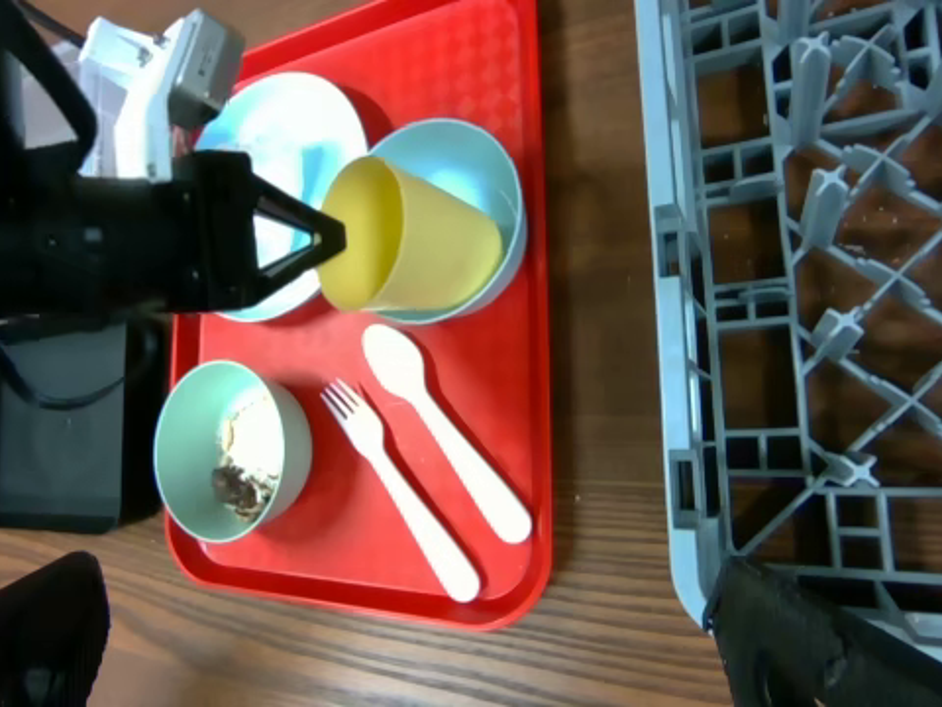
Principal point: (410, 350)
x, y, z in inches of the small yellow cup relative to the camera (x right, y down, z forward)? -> (0.2, -1.7, 12.1)
